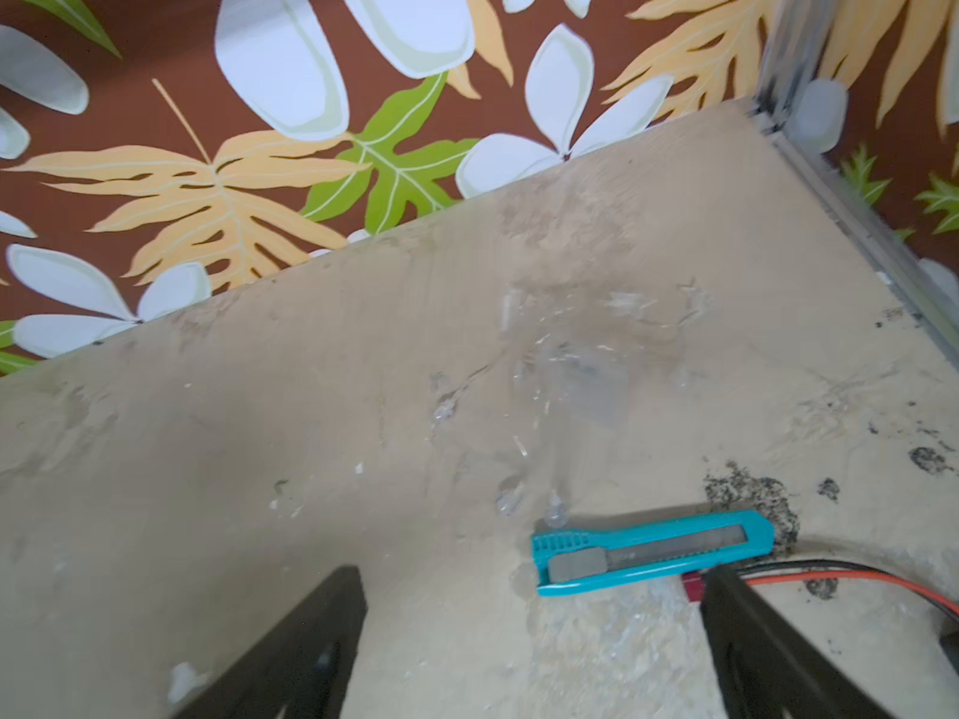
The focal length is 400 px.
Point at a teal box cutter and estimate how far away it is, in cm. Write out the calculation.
Pixel: (582, 560)
Endpoints: (536, 566), (774, 532)
Apparent size = √((774 - 536)² + (566 - 532)²) = 240 px
True size ≈ 13.9 cm
Distance from the camera = focal length · true size / apparent size = 400 · 13.9 / 240 = 23.2 cm
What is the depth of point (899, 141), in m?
0.330
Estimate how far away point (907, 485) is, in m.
0.237
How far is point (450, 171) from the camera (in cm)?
40.5
